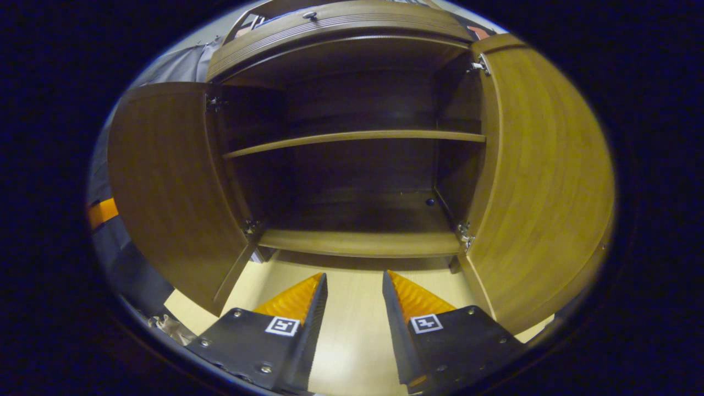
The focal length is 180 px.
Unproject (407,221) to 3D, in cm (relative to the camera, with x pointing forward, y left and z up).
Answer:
(47.5, -15.2, -6.3)

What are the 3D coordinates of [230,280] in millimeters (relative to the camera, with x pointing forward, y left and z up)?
(276, 267, -194)

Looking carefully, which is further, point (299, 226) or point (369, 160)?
point (369, 160)

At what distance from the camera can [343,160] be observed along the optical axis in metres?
0.606

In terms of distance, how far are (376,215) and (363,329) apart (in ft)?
1.175

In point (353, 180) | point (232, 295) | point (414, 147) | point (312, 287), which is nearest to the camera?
point (312, 287)

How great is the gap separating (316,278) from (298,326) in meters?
0.072

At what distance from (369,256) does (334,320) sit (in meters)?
0.198

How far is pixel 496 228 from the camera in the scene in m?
0.207

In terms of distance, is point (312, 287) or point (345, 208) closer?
point (312, 287)

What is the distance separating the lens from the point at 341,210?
0.560 meters

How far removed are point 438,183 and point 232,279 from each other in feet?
2.236

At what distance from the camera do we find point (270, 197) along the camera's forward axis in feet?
1.620

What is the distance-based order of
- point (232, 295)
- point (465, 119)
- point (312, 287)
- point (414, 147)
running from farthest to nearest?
point (414, 147) → point (232, 295) → point (465, 119) → point (312, 287)

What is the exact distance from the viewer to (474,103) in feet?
0.702

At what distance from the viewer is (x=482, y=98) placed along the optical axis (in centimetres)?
18.0

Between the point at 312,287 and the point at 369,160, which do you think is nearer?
the point at 312,287

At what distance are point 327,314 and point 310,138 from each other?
42.0 cm

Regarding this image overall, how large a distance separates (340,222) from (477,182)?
1.216 ft

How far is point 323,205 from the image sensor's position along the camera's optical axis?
0.599 metres

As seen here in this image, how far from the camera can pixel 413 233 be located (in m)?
0.425

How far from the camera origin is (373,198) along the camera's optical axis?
0.616m

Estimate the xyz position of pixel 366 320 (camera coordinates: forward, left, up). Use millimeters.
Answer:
(312, -29, -305)
